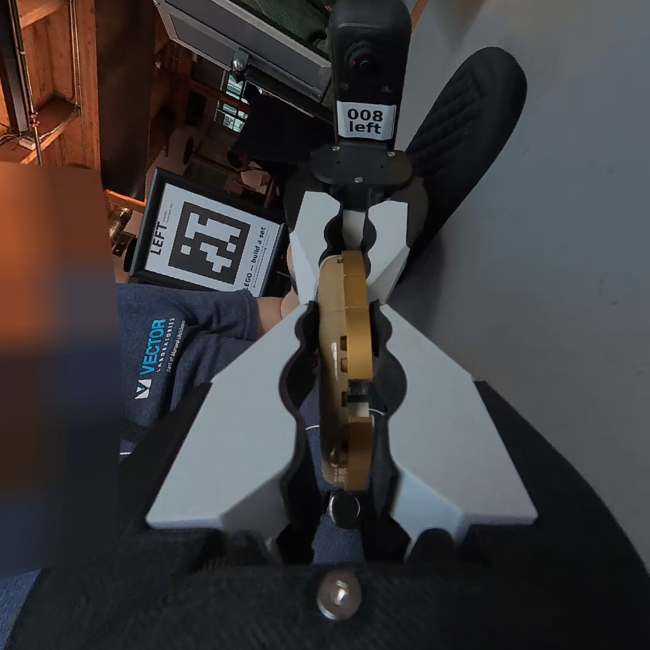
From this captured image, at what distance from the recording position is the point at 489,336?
0.683ft

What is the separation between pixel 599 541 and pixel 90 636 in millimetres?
76

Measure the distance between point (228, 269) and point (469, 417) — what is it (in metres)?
0.890

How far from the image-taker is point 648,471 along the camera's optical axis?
0.116 meters

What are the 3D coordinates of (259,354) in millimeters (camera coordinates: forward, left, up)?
(105, 18, -9)

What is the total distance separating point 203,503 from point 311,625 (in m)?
0.029

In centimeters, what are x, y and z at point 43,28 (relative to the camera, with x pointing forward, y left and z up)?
(418.2, 292.8, 308.9)

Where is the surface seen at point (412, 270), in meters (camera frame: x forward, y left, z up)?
(0.325, -0.078, 0.047)

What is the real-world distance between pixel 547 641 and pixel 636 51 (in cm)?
24.4

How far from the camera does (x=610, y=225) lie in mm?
157

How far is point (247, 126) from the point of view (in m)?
1.281

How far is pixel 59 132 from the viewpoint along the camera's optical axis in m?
4.605

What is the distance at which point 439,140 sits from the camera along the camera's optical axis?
304mm

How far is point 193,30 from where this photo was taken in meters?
0.681

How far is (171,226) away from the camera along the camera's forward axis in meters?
0.866

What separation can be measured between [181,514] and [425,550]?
42 mm

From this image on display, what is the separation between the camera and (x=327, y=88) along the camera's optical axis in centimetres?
67.8

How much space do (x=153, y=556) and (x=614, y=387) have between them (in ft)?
0.518
